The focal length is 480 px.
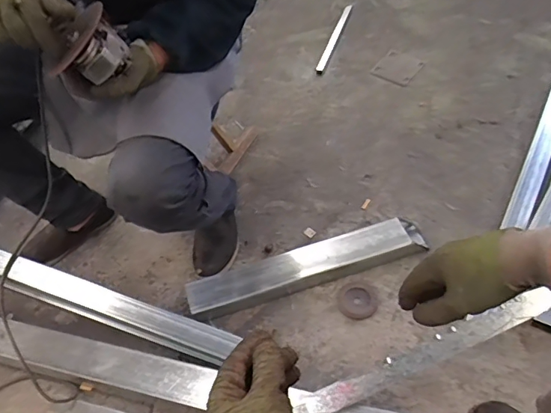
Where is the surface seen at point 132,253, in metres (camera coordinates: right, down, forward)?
(-0.351, 0.116, 1.161)

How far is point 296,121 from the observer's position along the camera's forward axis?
137.2 centimetres

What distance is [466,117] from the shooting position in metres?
1.357

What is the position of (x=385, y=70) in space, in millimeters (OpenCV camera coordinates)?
(320, -394, 1475)

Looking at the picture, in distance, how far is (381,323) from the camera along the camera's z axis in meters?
1.001

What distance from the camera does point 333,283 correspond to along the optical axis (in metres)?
1.080

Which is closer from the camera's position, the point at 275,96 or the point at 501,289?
the point at 501,289

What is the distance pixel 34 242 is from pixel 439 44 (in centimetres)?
129.8

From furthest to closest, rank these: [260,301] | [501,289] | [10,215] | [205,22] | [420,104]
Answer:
[420,104], [10,215], [260,301], [205,22], [501,289]

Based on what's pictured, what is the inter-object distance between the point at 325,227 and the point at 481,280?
699 millimetres

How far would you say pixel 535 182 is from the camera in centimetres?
117.0

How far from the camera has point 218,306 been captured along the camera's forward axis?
1.005 m

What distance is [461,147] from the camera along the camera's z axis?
1.280 m

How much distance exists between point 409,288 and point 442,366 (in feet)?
1.610

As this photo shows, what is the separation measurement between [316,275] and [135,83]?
563 millimetres

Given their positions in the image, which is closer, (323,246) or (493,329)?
(493,329)

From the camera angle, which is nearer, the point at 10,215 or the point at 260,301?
the point at 260,301

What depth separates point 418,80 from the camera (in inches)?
56.63

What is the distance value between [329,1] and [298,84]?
1.362 feet

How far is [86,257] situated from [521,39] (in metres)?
1.381

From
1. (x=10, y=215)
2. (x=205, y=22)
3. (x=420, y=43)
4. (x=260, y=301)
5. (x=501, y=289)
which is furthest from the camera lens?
(x=420, y=43)

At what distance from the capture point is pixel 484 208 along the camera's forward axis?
117.2 centimetres

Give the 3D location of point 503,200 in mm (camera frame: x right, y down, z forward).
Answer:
(543, -10, 1183)
